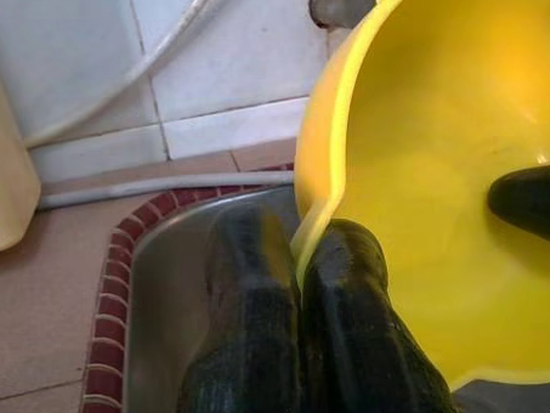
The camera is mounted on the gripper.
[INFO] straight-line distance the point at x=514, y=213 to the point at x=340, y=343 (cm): 12.4
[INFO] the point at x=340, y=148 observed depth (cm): 9.8
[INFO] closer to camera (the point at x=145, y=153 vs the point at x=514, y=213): point at x=514, y=213
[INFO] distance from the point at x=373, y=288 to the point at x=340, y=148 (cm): 3.4
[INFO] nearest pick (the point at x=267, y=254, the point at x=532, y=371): point at x=267, y=254
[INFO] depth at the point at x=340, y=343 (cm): 6.4
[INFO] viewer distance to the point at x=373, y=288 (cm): 7.4
